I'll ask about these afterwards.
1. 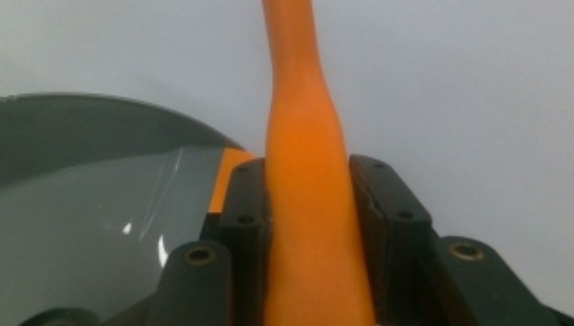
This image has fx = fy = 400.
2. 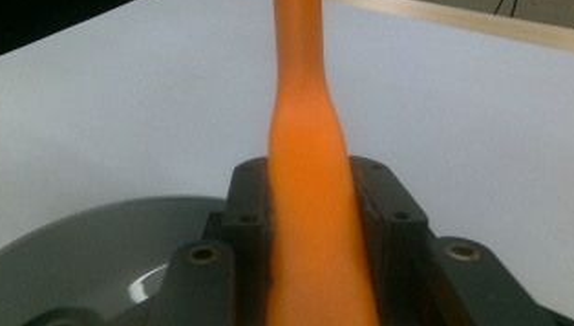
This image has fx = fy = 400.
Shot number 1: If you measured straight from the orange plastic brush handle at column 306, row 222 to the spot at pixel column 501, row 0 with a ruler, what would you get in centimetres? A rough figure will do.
approximately 27 centimeters

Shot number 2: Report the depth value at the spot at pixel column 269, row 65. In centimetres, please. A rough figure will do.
approximately 34 centimeters

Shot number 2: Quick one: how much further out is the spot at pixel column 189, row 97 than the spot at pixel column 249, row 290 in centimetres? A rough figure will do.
approximately 23 centimeters

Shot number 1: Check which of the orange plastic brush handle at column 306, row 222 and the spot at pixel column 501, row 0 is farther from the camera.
the spot at pixel column 501, row 0

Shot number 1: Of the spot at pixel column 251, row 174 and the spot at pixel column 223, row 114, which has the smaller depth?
the spot at pixel column 251, row 174

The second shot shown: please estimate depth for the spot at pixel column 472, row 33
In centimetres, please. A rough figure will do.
approximately 36 centimeters

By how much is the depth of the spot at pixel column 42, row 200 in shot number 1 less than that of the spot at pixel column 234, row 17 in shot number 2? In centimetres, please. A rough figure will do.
26 centimeters

